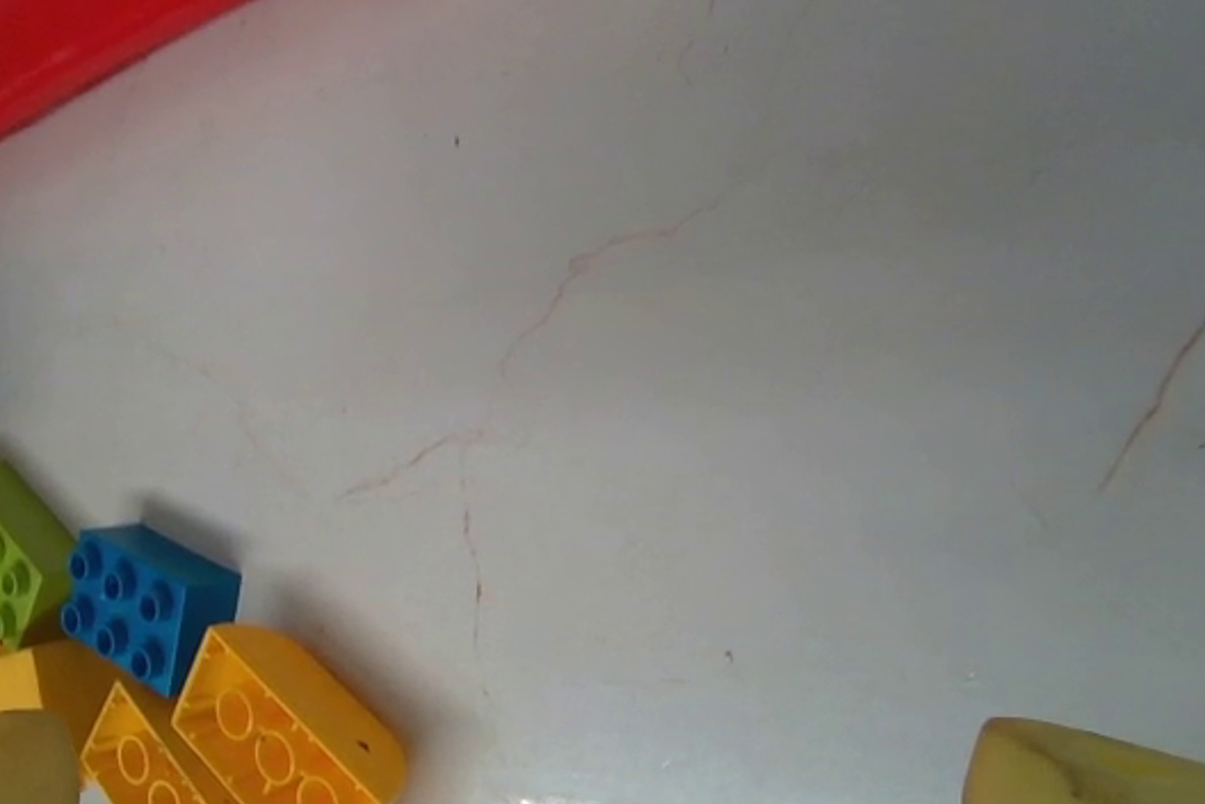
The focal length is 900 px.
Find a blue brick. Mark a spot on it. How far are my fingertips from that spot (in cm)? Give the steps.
Where the fingertips would meet: at (522, 759), depth ≈ 9.4 cm
Blue brick: at (144, 599), depth ≈ 23.3 cm
Ahead = object depth - fingertip depth = 23.3 - 9.4 = 13.9 cm
Right of the fingertips ≈ -9.6 cm
Down from the fingertips ≈ 0.8 cm
Straight-line distance = √(ahead² + right² + down²) = √(13.9² + (-9.6)² + 0.8²) = 16.9 cm
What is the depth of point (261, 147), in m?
0.238
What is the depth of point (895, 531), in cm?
15.6
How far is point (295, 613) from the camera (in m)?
0.235
